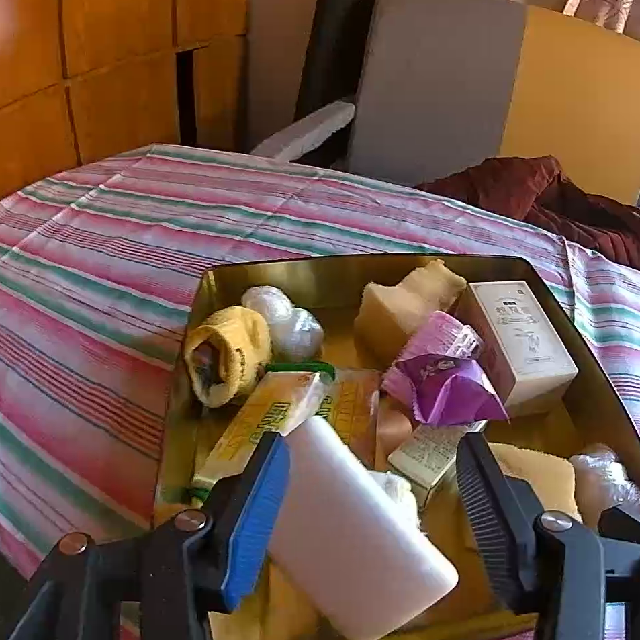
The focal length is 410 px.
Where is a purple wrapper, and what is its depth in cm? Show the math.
Location: (453, 390)
Opposite edges: (447, 356), (455, 424)
Size in the image = sqrt((455 - 447)^2 + (424 - 356)^2) = 68 px
Physical size ≈ 4.0 cm
Depth = focal length * physical size / size in the image = 410 * 4.0 / 68 = 24.1 cm
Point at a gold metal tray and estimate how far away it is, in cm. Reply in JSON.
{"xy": [326, 284], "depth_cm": 34.1}
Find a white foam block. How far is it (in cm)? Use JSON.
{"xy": [371, 572], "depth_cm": 15.0}
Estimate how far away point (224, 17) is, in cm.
94.9
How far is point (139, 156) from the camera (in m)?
0.607
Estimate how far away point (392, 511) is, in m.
0.159
